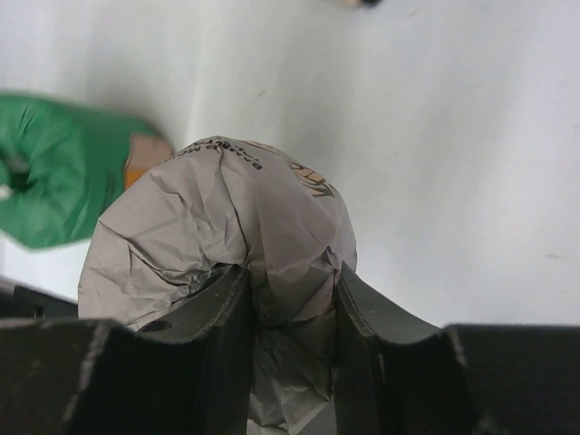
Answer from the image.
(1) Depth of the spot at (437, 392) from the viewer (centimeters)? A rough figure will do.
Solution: 3
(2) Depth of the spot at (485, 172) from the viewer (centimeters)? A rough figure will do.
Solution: 27
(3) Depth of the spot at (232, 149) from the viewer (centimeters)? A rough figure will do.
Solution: 12
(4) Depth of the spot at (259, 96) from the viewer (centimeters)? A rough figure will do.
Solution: 30
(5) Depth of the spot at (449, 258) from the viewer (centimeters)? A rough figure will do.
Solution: 28
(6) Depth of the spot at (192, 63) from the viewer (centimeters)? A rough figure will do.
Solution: 32
